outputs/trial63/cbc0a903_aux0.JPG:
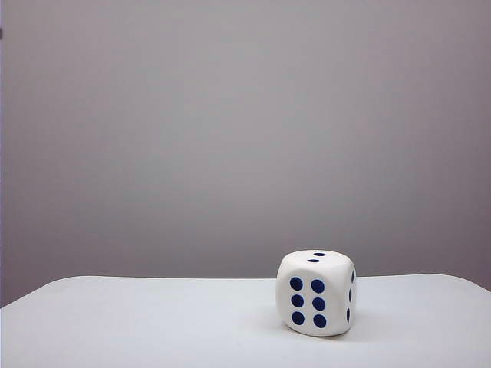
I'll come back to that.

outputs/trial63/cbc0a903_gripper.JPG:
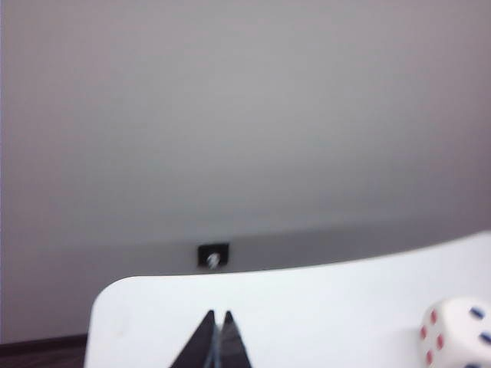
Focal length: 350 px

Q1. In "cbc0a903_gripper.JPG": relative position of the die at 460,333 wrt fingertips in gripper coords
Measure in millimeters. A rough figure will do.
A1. right by 228 millimetres / down by 238 millimetres / forward by 184 millimetres

